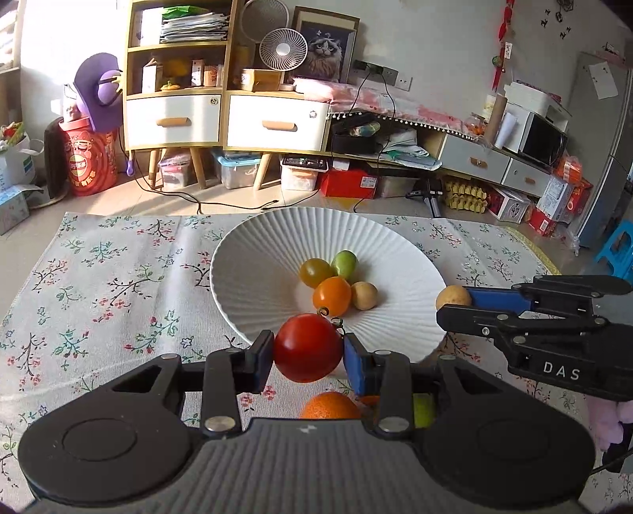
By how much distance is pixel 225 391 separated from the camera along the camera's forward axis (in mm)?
74

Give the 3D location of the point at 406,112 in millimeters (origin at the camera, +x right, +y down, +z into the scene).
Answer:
(394, -632, 1012)

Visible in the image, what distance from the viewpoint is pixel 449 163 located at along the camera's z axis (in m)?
1.156

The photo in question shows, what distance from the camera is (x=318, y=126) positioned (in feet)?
3.249

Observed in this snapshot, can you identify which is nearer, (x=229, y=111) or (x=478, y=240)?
(x=478, y=240)

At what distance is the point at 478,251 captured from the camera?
1.282 feet

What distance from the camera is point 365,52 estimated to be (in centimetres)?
103.6

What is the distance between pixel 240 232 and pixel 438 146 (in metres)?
1.176

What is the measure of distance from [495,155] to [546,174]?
0.528 m

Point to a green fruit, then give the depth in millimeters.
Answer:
[423,409], 175 millimeters

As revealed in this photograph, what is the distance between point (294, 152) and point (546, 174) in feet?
4.940

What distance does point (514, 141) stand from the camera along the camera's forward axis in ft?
3.685

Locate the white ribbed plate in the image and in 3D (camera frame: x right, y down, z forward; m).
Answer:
[245,253], at (-0.055, -0.015, 0.261)

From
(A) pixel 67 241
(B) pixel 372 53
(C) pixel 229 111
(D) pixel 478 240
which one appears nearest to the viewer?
(A) pixel 67 241

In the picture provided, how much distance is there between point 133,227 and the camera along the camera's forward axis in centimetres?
31.7

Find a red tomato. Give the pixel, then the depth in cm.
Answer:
[307,347], 13.2 cm

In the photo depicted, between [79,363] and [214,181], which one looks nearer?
[79,363]

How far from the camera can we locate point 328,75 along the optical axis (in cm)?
107.4

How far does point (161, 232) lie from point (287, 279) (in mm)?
169

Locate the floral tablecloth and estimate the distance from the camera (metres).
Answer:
(99,297), 0.227 metres

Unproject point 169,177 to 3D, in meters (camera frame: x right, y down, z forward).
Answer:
(-0.554, -0.373, 1.049)
